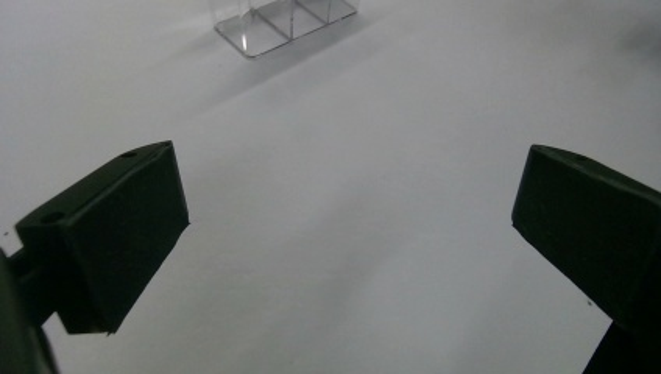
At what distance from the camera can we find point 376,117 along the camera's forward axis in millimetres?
249

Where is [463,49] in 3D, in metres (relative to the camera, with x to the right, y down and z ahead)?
(0.123, -0.125, 0.306)

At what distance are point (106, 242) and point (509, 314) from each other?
0.189m

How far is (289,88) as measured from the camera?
0.259 m

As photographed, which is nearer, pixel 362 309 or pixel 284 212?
pixel 362 309

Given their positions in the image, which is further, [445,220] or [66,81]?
[66,81]

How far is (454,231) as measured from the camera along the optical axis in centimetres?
20.3

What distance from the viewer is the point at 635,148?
0.256 meters

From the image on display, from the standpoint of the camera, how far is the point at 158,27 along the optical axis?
28.6 cm

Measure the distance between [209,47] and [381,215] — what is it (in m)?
0.199

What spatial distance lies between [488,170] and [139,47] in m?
0.284

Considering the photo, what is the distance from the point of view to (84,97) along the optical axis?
0.235m

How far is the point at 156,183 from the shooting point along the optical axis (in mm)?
78

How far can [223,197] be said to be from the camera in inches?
7.97

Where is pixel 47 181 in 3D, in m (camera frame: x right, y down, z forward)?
(-0.166, -0.003, 0.198)

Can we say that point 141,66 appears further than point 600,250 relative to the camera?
Yes

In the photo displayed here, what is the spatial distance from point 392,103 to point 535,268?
5.80 inches
